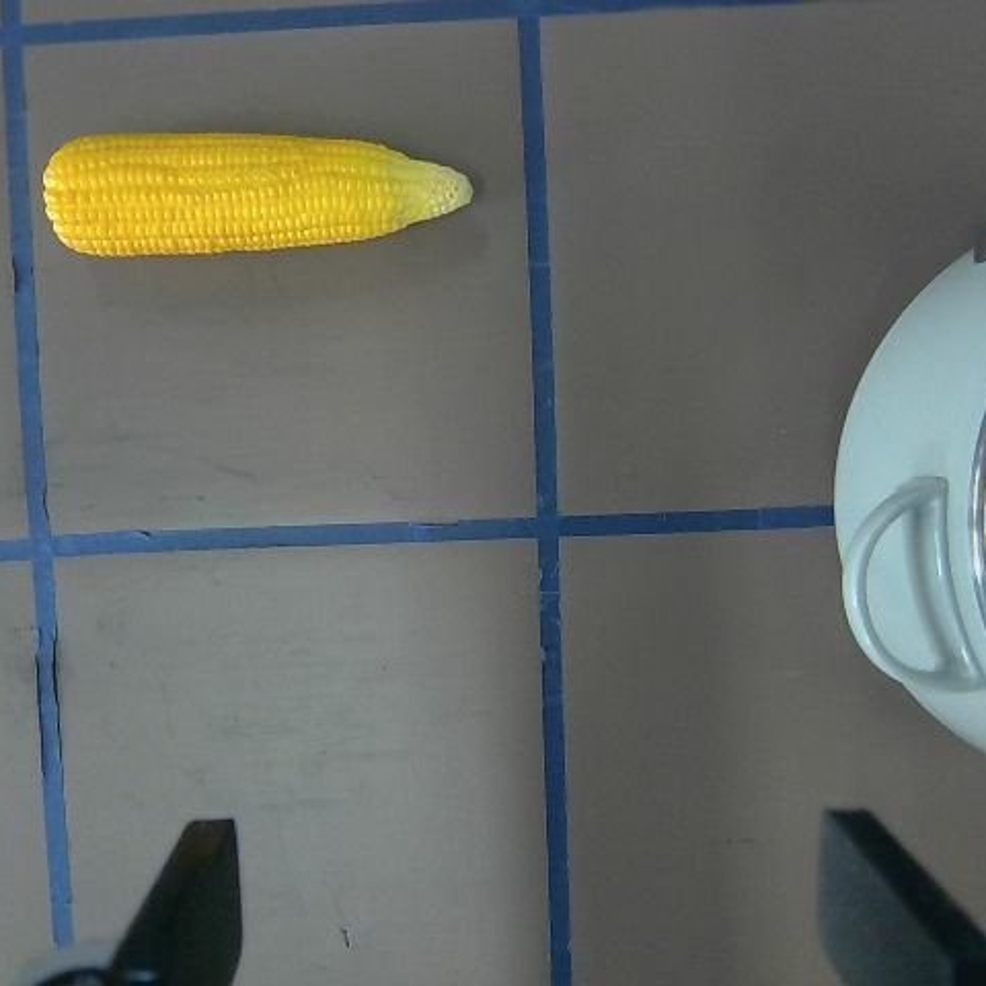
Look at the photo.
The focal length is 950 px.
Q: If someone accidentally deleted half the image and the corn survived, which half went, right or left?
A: Right.
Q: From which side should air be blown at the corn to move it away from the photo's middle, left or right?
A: Right.
